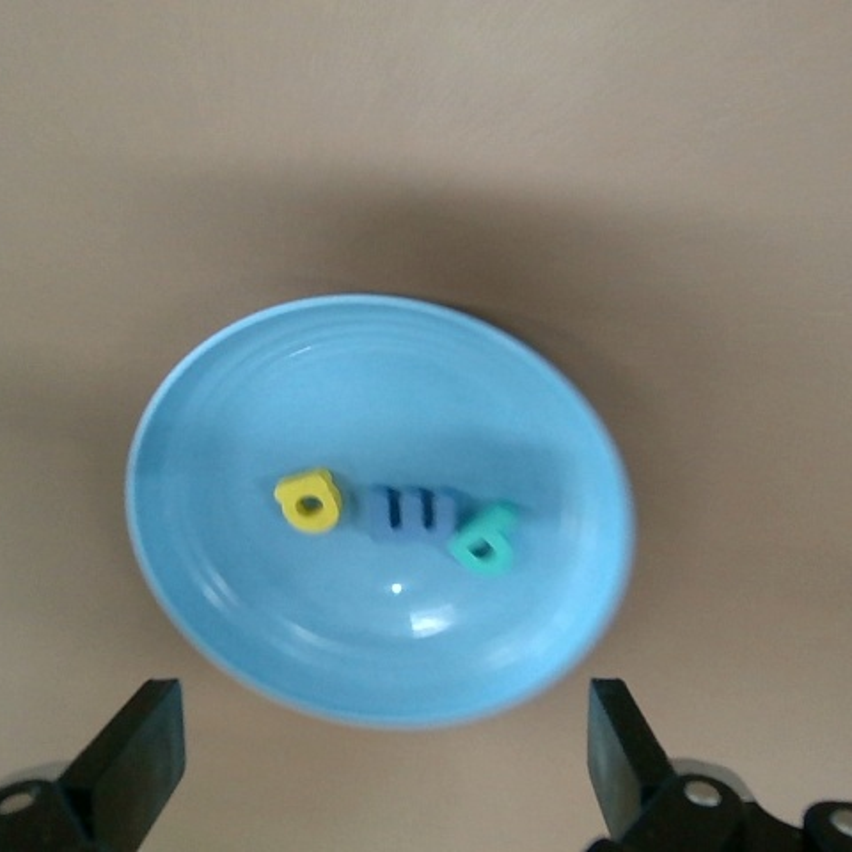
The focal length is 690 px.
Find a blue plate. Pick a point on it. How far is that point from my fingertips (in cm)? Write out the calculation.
Where the fingertips would meet: at (388, 693), depth ≈ 16.4 cm
Blue plate: at (348, 625), depth ≈ 31.5 cm
Forward = object depth − fingertip depth = 31.5 − 16.4 = 15.1 cm
Right of the fingertips ≈ -2.8 cm
Down from the fingertips ≈ 2.6 cm
Straight-line distance = √(forward² + right² + down²) = √(15.1² + (-2.8)² + 2.6²) = 15.6 cm
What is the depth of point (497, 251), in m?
0.248
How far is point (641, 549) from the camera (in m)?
0.297
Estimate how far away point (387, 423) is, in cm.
27.3
